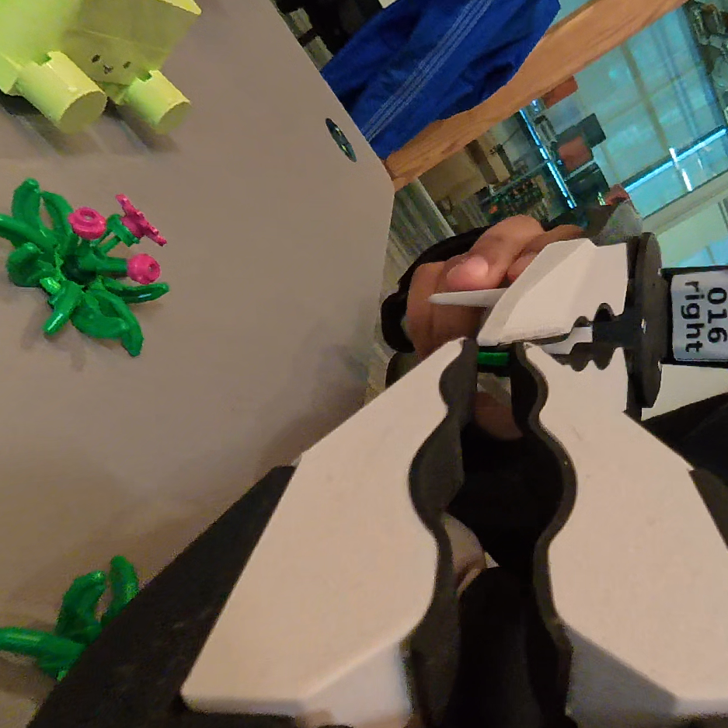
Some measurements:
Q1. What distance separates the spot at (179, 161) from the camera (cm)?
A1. 27.3 centimetres

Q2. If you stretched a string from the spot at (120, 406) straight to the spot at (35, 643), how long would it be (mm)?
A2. 68 millimetres

